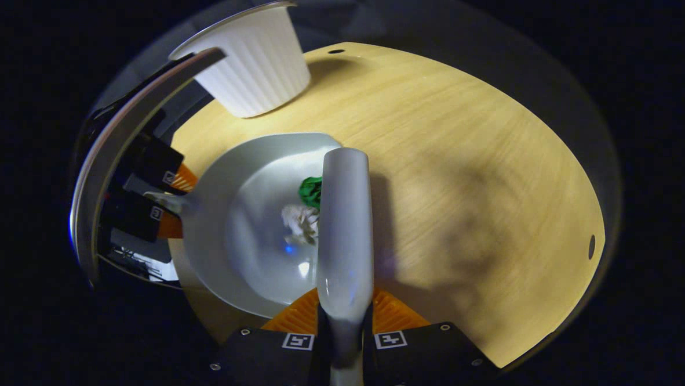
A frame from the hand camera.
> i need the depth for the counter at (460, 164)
approx. 0.177m
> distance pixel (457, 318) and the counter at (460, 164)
approx. 0.186m
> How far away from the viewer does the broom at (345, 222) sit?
approx. 0.110m
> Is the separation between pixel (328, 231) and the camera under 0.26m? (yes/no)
yes
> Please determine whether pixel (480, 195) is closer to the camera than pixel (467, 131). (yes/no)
yes
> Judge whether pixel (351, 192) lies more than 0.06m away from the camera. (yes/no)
yes
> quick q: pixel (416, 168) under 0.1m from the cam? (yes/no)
no
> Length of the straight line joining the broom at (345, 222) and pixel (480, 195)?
approx. 0.158m
